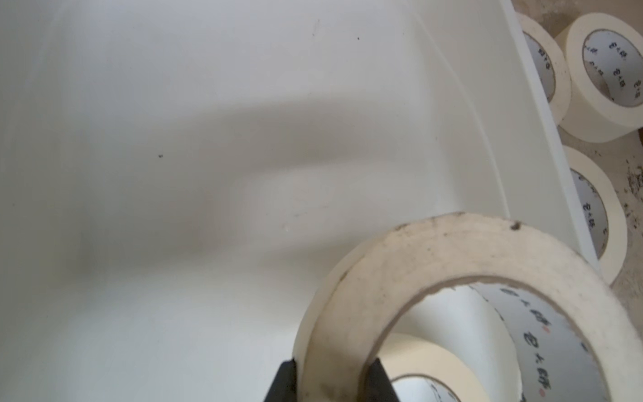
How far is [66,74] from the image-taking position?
0.228 meters

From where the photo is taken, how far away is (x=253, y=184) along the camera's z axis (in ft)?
0.782

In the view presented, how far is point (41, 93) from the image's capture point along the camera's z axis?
0.683 feet

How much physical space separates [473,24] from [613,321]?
0.210 metres

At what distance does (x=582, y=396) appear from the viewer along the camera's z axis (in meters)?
0.094

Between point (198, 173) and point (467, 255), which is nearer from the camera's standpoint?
point (467, 255)

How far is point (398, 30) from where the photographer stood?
0.289 m

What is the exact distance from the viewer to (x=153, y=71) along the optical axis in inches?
9.71

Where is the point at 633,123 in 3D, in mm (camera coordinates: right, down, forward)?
(292, -68, 275)

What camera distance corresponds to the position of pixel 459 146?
25.1 cm

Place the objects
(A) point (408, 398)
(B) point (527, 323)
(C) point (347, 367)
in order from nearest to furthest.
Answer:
(C) point (347, 367) → (B) point (527, 323) → (A) point (408, 398)

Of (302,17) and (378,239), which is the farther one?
(302,17)

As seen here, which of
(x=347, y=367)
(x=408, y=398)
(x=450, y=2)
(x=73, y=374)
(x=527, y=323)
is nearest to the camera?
(x=347, y=367)

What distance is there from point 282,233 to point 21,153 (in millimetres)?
162

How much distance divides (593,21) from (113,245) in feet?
1.530

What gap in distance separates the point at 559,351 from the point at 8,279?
25.5 centimetres

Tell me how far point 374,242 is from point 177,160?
193 millimetres

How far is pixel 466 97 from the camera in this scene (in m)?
0.240

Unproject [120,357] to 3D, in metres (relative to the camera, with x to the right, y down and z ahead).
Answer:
(-0.128, 0.094, 0.198)

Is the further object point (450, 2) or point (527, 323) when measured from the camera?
point (450, 2)

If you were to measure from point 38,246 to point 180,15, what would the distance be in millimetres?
192

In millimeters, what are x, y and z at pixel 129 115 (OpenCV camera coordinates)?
(-143, -60, 236)

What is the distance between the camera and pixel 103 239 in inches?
8.39
